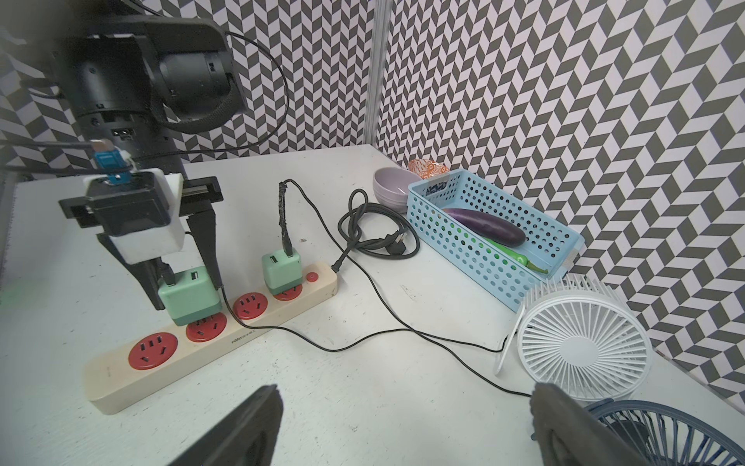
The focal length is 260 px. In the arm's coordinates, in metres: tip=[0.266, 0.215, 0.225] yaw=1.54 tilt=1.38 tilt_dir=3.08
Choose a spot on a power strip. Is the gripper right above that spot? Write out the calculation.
Power strip: at (100, 383)
Going straight down, the gripper lands: below the picture
Gap right in the picture ≈ -0.236 m
Gap up in the picture ≈ 0.067 m
Picture right, in the arm's axes = (cos(yaw), sin(yaw)) = (cos(1.54), sin(1.54)) = (0.031, 1.000)
Picture up, in the arm's axes = (-sin(yaw), cos(yaw)) = (-1.000, 0.031)
Move = gap right × picture right + gap up × picture up = -0.236 × (0.031, 1.000) + 0.067 × (-1.000, 0.031) = (-0.074, -0.234) m
Goal = tip + move = (0.266, 0.215) + (-0.074, -0.234) = (0.192, -0.019) m
Length of the move = √((-0.074)² + (-0.234)²) = 0.245 m
Lined up (within 0.02 m)? 0.245 ≥ 0.02, so no
